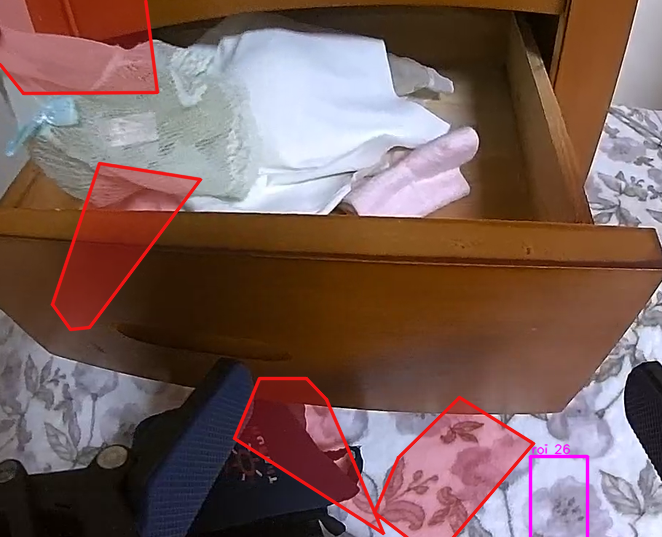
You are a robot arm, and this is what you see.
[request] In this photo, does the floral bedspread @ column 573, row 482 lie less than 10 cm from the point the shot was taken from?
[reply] No
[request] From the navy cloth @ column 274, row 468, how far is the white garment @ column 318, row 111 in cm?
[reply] Around 24.2 cm
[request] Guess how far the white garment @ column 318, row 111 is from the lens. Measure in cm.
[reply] Around 27.8 cm
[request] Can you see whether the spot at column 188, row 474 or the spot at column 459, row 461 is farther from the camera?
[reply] The spot at column 459, row 461
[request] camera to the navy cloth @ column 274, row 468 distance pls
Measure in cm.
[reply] Around 29.1 cm
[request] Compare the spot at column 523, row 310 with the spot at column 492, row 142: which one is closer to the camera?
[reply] The spot at column 523, row 310
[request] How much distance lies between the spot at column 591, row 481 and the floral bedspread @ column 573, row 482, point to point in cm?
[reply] Around 1.6 cm
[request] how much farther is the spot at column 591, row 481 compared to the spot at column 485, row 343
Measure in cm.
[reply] Around 12.6 cm
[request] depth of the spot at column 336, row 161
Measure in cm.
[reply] Around 27.4 cm
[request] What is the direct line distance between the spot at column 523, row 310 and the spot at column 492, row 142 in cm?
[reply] Around 19.7 cm
